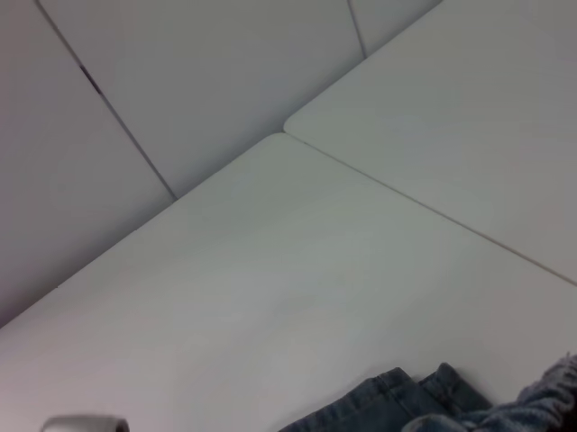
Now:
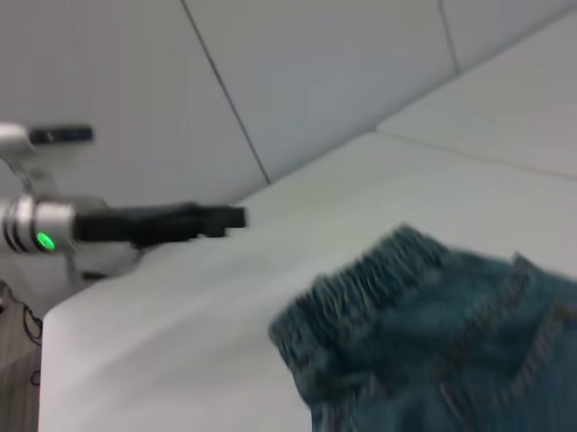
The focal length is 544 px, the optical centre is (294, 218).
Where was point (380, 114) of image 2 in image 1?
[287, 108]
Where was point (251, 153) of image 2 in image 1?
[148, 170]
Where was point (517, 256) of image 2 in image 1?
[446, 360]
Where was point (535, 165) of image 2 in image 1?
[455, 215]
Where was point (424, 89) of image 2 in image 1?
[333, 76]
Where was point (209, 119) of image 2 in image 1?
[94, 141]
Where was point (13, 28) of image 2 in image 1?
out of view
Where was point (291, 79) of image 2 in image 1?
[187, 85]
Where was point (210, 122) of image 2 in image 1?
[96, 145]
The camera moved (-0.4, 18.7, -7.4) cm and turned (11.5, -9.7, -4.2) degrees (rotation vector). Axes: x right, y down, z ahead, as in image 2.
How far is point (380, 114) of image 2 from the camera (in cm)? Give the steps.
Match in image 1: (287, 108)
Lens distortion: small
Without the rotation = (287, 108) rotated by (-11.5, 9.7, 4.2) degrees = (383, 221)
Shift in y = 221 - 114 = 107 px
Pixels from centre = 221 - 218 = 3 px
Depth = (focal length × move down - pixels from centre × move ahead) / shift = (544 × 18.7 - 3 × (-7.4)) / 107 = (10172.8 - (-22.2)) / 107 = 10195 / 107 = 95.3 cm
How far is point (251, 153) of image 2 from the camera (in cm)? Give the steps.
Match in image 1: (148, 170)
Lens distortion: small
Without the rotation = (148, 170) rotated by (-11.5, 9.7, 4.2) degrees = (243, 273)
Shift in y = 273 - 153 = 120 px
Pixels from centre = 273 - 218 = 55 px
Depth = (focal length × move down - pixels from centre × move ahead) / shift = (544 × 18.7 - 55 × (-7.4)) / 120 = (10172.8 - (-407)) / 120 = 10579.8 / 120 = 88.2 cm
